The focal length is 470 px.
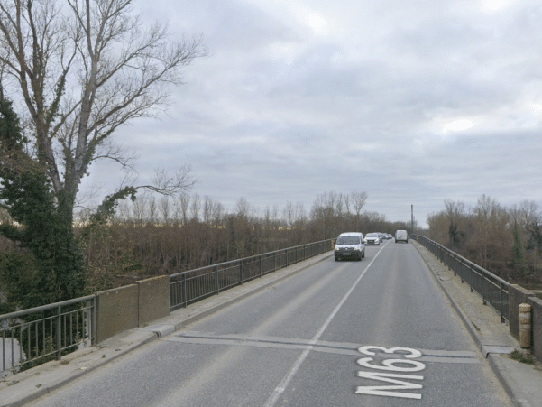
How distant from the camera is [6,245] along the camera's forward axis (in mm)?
23103

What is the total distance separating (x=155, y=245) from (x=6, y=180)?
4164cm

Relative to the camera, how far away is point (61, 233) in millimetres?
17071

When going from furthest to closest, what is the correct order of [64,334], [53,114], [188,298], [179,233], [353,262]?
1. [179,233]
2. [353,262]
3. [53,114]
4. [188,298]
5. [64,334]

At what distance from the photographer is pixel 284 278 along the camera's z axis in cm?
2026

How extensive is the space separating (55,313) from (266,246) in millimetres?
60766

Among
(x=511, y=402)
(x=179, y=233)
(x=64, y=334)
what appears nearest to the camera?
(x=511, y=402)

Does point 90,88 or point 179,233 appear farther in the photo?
point 179,233

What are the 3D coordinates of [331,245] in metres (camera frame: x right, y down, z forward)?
(5.48, 3.74, 42.27)

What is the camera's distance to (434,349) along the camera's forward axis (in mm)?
8270

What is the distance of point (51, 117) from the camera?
20717 millimetres

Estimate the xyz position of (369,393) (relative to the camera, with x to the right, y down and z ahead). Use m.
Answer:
(1.27, 2.43, 6.00)

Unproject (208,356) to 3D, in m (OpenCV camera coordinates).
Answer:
(-0.99, 2.49, 7.80)

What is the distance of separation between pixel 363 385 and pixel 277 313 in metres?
5.73

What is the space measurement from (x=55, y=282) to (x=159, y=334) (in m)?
9.47

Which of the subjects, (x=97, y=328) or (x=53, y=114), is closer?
(x=97, y=328)

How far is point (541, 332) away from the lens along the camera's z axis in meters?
6.59

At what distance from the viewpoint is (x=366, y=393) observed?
19.6 ft

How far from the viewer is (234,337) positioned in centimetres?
929

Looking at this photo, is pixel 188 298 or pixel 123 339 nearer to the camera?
pixel 123 339

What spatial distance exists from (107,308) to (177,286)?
3.39 m

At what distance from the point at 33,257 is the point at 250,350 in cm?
1291

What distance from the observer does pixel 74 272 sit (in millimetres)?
17375
